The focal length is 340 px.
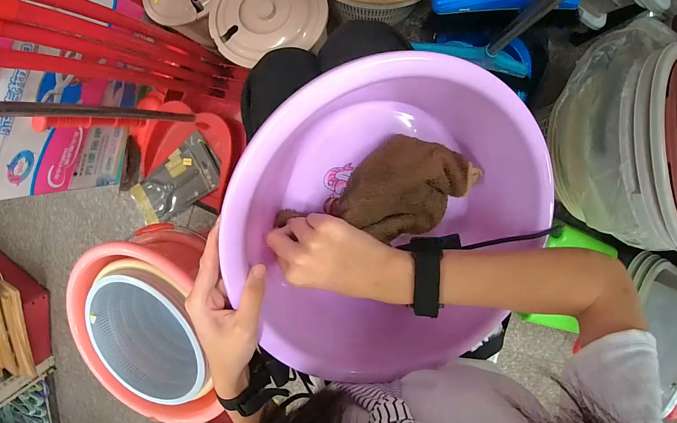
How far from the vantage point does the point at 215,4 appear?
52.0 cm

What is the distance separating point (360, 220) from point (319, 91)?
5.28 inches

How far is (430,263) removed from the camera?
28.5cm

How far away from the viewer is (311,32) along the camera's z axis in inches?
21.11

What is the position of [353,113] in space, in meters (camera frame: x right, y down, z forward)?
(0.018, -0.104, 0.354)

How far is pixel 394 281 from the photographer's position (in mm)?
291

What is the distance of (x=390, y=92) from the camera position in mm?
341

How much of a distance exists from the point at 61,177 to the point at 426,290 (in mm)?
756

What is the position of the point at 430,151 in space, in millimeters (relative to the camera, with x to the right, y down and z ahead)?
(95, -61, 338)

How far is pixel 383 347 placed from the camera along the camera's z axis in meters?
0.35

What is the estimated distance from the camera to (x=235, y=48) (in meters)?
0.55

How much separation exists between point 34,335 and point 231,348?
1.17 meters

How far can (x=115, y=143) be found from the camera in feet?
2.51

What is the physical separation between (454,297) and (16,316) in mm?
1247

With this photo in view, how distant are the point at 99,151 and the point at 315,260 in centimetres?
74.6

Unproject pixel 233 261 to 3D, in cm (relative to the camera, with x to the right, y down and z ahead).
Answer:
(-8.2, 4.0, 25.9)

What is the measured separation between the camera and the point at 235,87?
76.8 centimetres
